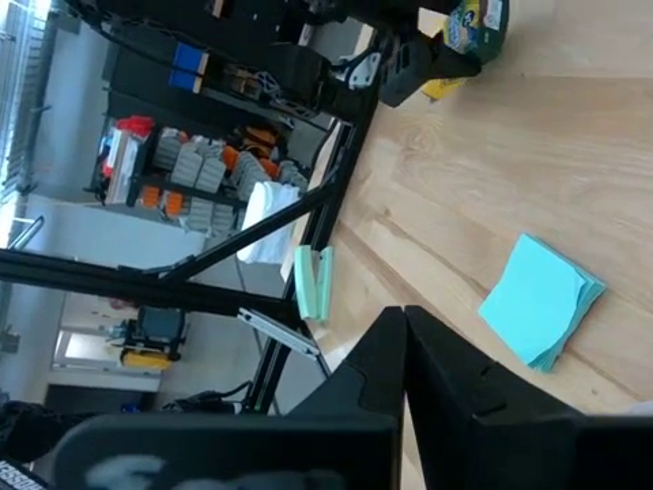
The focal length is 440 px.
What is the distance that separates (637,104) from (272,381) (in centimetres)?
69.9

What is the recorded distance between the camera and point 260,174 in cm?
286.0

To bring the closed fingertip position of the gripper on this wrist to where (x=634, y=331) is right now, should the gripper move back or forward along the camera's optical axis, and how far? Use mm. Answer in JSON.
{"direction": "forward", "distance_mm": 146}

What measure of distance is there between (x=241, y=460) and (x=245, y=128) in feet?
14.69

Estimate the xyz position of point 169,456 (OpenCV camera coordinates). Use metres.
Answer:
(-0.013, 0.017, 0.037)

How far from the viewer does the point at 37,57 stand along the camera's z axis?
14.138 ft

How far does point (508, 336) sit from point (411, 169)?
0.27m

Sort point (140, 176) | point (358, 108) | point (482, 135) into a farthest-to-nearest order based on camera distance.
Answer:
point (140, 176)
point (358, 108)
point (482, 135)

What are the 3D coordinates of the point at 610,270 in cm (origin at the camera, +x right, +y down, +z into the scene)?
(18.8, 1.7, 27.7)

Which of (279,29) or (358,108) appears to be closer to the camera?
(358,108)

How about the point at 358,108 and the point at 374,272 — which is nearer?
the point at 374,272

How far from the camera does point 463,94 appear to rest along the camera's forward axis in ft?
1.56

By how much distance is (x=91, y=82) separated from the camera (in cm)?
455.2

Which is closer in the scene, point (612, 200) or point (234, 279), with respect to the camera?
point (612, 200)

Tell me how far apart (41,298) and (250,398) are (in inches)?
205.63

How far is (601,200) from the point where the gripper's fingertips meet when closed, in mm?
258

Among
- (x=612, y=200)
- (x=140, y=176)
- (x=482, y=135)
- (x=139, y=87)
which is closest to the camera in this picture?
(x=612, y=200)

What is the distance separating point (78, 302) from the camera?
5262mm

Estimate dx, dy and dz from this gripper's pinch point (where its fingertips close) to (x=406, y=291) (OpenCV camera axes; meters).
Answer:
(0.072, 0.033, 0.383)

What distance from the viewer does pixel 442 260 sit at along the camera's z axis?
44.3cm

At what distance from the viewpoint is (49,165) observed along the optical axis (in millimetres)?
4773

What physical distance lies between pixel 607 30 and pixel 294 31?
14.425ft

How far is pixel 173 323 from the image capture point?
5.62 m

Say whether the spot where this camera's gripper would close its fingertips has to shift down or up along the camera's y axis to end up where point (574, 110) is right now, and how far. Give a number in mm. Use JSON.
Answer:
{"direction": "up", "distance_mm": 125}

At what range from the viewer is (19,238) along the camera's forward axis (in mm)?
4975

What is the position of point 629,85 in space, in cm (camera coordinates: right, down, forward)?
(21.2, -11.2, 29.2)

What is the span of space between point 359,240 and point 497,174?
26.4cm
